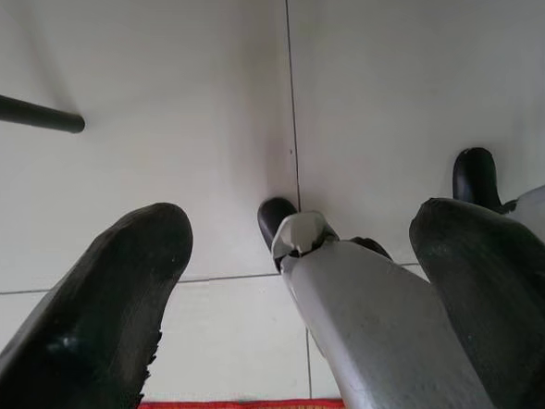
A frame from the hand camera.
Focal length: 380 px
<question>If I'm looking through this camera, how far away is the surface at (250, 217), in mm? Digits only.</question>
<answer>662</answer>
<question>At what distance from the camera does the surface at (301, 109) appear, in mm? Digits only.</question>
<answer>643</answer>
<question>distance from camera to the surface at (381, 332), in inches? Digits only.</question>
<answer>5.8</answer>
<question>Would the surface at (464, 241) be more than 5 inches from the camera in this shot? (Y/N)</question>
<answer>N</answer>
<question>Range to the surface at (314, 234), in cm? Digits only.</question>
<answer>33.2</answer>
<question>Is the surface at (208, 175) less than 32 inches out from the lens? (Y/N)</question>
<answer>Y</answer>
